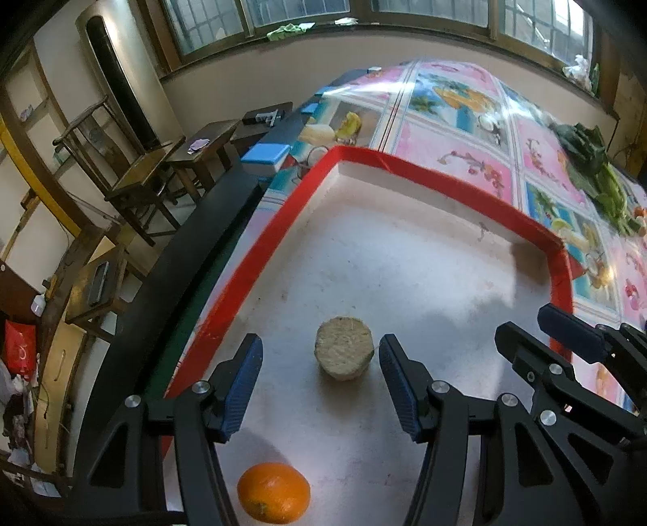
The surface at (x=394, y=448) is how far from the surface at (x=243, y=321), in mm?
about 106 mm
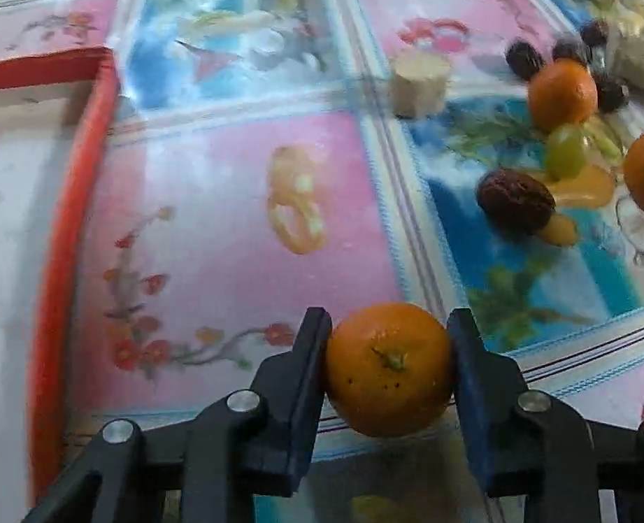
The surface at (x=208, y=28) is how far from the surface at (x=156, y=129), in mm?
about 81 mm
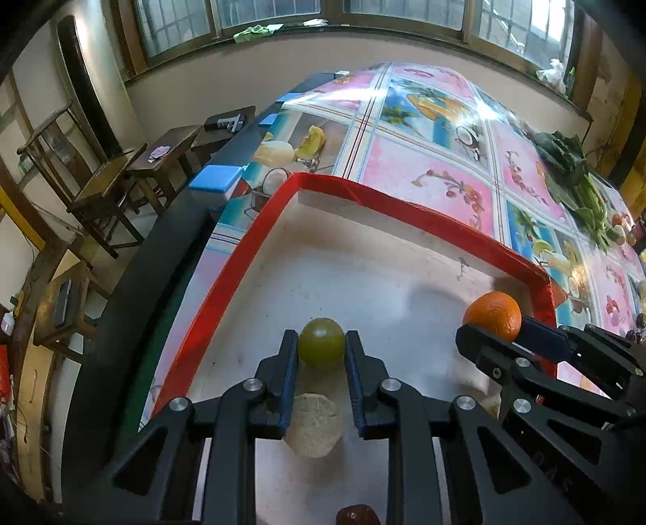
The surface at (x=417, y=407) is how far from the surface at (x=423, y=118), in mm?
about 237 mm
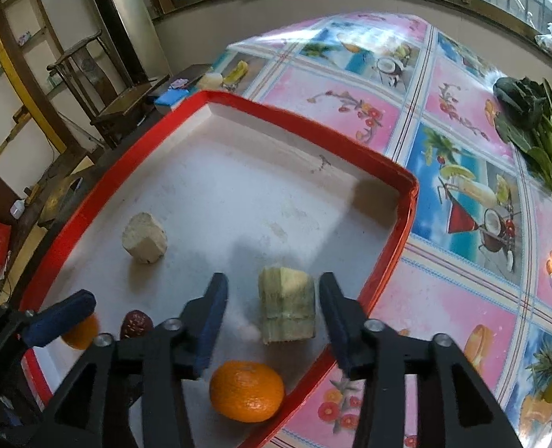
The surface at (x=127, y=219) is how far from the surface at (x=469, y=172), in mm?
about 277 mm
